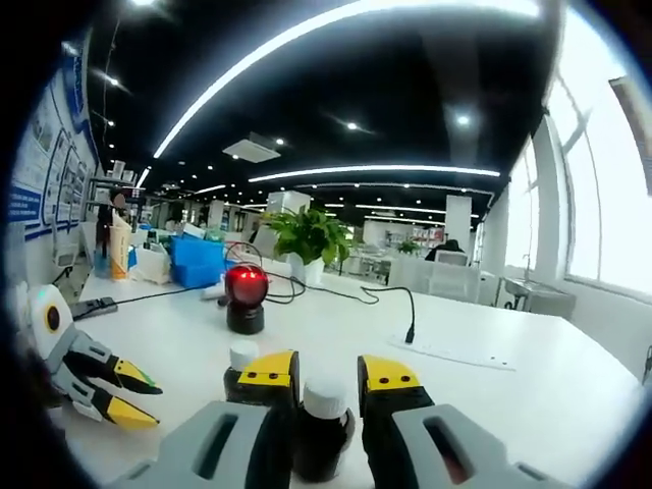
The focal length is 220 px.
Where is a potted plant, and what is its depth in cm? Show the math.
Position in the image: (311, 238)
Opposite edges: (276, 254), (345, 231)
Size in the image = sqrt((345 - 276)^2 + (254 - 231)^2) = 73 px
Real size: about 29.5 cm
Depth = focal length * real size / size in the image = 220 * 29.5 / 73 = 88.9 cm
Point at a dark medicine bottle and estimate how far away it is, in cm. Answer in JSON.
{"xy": [324, 420], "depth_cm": 10.4}
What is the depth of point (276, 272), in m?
1.061
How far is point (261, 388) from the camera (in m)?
0.067
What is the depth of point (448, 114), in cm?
220.7
